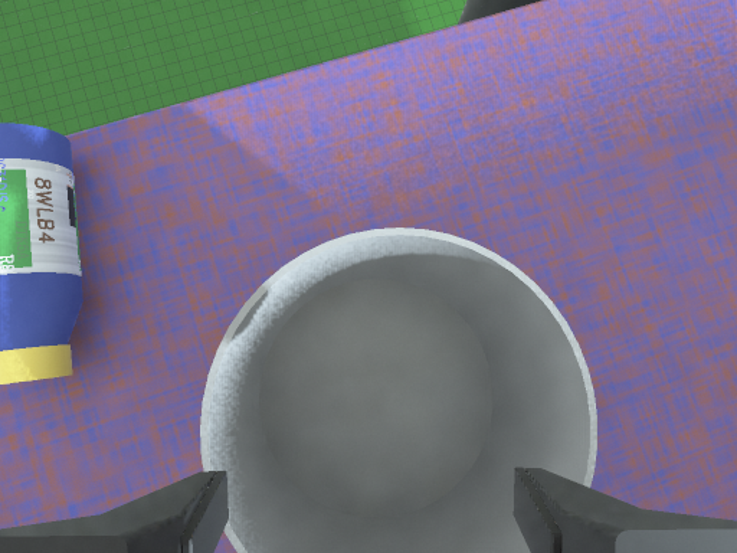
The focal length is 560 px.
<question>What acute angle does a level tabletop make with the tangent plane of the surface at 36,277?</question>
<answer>Approx. 37 degrees.</answer>
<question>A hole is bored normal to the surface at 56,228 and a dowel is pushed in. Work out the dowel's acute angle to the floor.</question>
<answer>Approx. 27 degrees.</answer>
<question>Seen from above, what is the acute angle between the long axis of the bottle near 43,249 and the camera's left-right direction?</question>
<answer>Approx. 82 degrees.</answer>
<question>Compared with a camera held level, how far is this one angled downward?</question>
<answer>Approx. 82 degrees.</answer>
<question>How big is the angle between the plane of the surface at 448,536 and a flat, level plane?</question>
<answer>Approx. 88 degrees.</answer>
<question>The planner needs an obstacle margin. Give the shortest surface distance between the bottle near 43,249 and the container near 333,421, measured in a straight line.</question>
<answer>Approx. 7.5cm.</answer>
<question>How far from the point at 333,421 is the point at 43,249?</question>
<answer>Approx. 14.4cm.</answer>
